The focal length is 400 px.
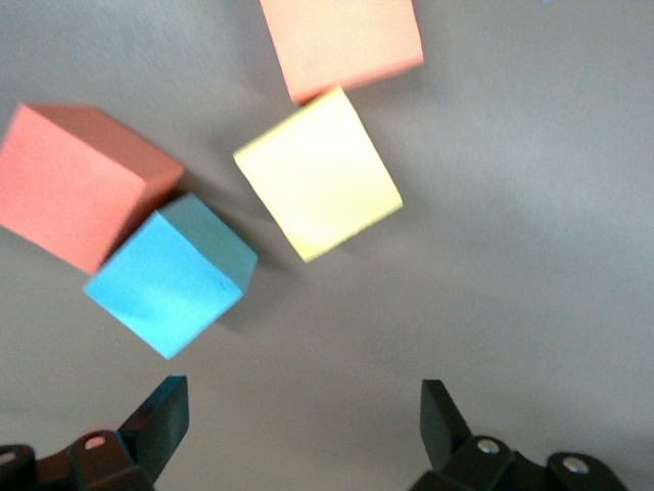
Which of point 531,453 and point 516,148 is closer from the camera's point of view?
point 516,148

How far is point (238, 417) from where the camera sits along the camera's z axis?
0.306 meters

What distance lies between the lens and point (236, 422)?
1.011ft

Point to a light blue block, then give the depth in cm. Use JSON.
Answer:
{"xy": [171, 273], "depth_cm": 20.5}

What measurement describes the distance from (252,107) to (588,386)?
0.324 m

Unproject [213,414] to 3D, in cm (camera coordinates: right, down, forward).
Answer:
(-9.1, 12.7, 30.5)

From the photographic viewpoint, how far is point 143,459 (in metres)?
0.114

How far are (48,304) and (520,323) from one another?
33.5cm

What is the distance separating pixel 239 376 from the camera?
0.295 m

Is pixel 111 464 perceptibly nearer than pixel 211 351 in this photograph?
Yes

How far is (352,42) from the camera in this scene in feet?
0.563

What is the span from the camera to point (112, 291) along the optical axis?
0.206 metres

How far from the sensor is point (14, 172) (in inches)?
7.27

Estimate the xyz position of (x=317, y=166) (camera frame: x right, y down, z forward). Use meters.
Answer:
(-0.006, -0.040, 0.189)

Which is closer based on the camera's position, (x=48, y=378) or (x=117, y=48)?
(x=117, y=48)

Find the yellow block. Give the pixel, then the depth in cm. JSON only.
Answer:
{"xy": [318, 174], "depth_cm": 19.0}

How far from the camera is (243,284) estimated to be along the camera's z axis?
0.711 ft

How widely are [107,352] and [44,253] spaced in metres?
0.081

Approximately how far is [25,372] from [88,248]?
162 millimetres

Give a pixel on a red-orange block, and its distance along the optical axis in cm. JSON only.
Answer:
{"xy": [81, 184], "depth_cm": 18.8}
